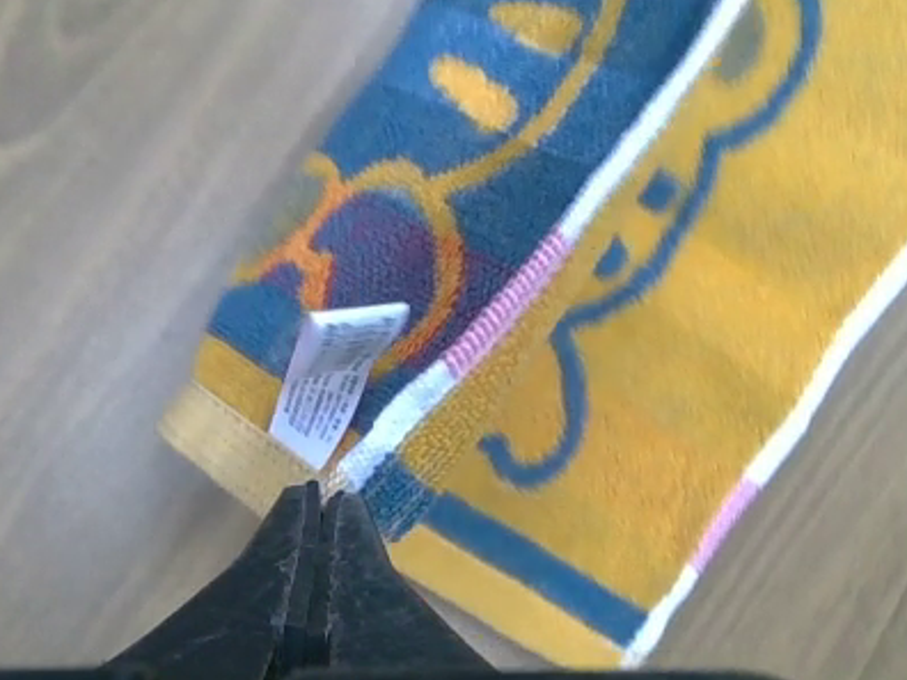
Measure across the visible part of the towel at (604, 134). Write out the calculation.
Real span ~ 14.6 cm
Opposite edges: (420, 6), (871, 319)
Span in the image = sqrt((871 - 420)**2 + (319 - 6)**2) = 549 px
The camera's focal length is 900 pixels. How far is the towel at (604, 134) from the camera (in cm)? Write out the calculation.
Distance = focal length * real span / span in the image = 900 * 14.6 / 549 = 23.9 cm
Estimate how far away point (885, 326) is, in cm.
24.2
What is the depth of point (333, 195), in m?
0.224
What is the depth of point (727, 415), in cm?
23.8
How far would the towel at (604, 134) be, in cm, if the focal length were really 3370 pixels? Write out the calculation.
Distance = focal length * real span / span in the image = 3370 * 14.6 / 549 = 89.6 cm
